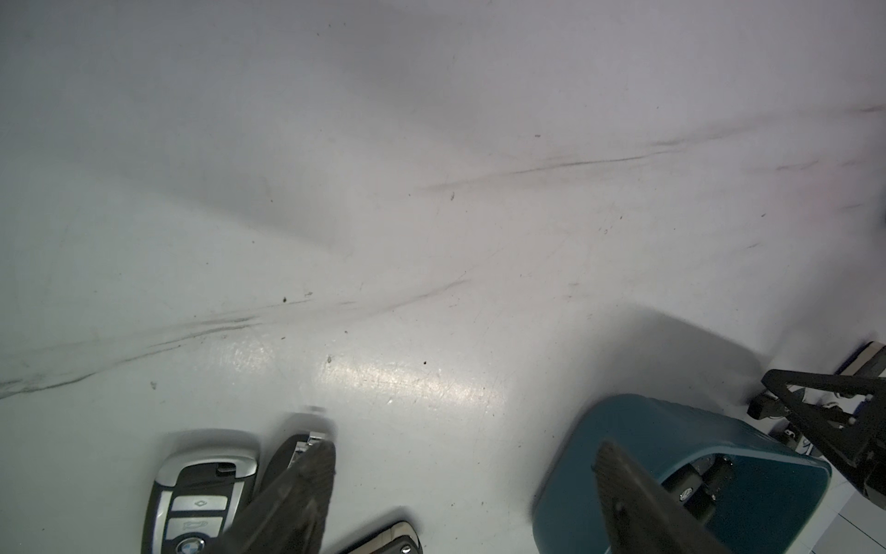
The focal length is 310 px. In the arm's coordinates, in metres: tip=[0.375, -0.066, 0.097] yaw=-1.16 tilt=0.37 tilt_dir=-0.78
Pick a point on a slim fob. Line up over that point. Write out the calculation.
Slim fob: pixel (201, 491)
Going straight down, the gripper lands at: (401, 327)
Gap right in the picture ≈ -0.101 m
Gap up in the picture ≈ -0.056 m
Picture right, in the arm's axes = (cos(yaw), sin(yaw)) = (cos(-1.16), sin(-1.16)) = (0.399, -0.917)
Picture up, in the arm's axes = (-sin(yaw), cos(yaw)) = (0.917, 0.399)
Move = gap right × picture right + gap up × picture up = -0.101 × (0.399, -0.917) + (-0.056) × (0.917, 0.399) = (-0.092, 0.070) m
Goal = tip + move = (0.375, -0.066) + (-0.092, 0.070) = (0.283, 0.004) m
Length of the move = √((-0.092)² + 0.070²) = 0.116 m
Already lined up (within 0.02 m)? 0.116 ≥ 0.02, so no
